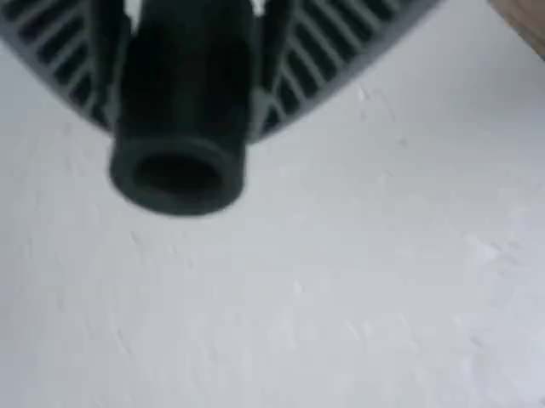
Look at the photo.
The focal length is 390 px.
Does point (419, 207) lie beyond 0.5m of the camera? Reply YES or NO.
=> NO
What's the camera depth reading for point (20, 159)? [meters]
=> Roughly 0.245m
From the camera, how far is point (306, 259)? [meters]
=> Roughly 0.274m
